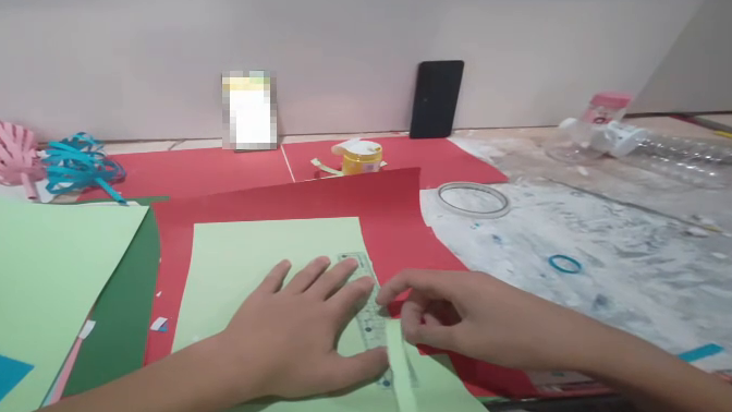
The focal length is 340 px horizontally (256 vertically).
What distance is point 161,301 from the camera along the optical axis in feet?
0.919

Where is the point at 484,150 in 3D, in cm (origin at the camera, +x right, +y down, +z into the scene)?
(19.1, -12.5, 63.4)

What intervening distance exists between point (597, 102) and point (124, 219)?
25.73 inches

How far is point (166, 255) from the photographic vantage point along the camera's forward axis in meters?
0.323

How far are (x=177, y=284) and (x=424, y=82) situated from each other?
549mm

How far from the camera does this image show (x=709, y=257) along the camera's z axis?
43.8 centimetres

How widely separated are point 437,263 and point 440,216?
96 mm

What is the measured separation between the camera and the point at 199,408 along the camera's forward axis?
0.592ft

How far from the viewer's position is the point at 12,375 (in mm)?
200

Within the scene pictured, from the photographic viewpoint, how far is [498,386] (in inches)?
10.59

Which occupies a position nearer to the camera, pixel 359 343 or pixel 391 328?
pixel 391 328

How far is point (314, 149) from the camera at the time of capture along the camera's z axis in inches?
22.90

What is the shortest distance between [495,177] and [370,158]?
18.6 cm

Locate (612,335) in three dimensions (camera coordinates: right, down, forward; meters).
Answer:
(0.130, 0.093, 0.224)

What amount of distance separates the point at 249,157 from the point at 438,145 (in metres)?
0.328

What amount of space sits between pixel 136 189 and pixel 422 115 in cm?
49.3

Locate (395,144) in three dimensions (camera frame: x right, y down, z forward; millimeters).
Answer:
(47, -146, 638)

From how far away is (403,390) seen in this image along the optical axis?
203 millimetres

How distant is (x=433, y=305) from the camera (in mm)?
301
